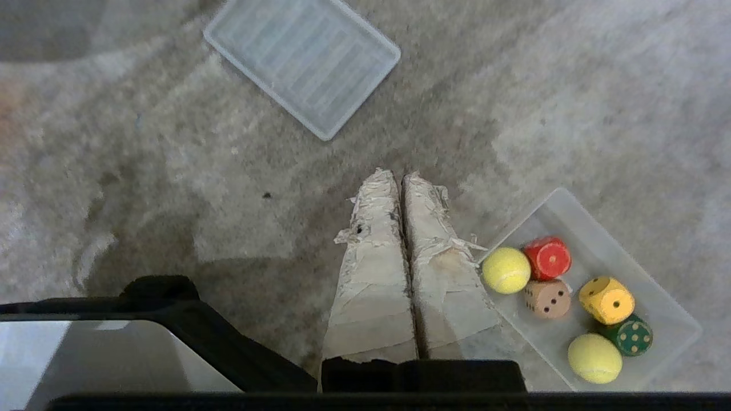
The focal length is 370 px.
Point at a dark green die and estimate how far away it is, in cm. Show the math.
Location: (633, 335)
Edges: (616, 346), (642, 319)
Size in pixels = √((642 - 616)² + (346 - 319)²) = 37 px
True size ≈ 5.1 cm
Distance = focal length · true size / size in pixels = 370 · 5.1 / 37 = 51.0 cm
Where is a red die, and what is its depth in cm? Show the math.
Location: (549, 258)
Edges: (541, 238), (555, 277)
Size in pixels = √((555 - 541)² + (277 - 238)²) = 41 px
True size ≈ 5.6 cm
Distance = focal length · true size / size in pixels = 370 · 5.6 / 41 = 50.5 cm
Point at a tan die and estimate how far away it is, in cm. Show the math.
Location: (547, 299)
Edges: (545, 281), (549, 318)
Size in pixels = √((549 - 545)² + (318 - 281)²) = 37 px
True size ≈ 5.2 cm
Distance = focal length · true size / size in pixels = 370 · 5.2 / 37 = 52.0 cm
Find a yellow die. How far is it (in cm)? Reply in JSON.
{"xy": [607, 299], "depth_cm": 49.2}
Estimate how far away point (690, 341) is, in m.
0.46
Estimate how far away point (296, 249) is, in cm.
57.2
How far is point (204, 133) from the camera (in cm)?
58.7
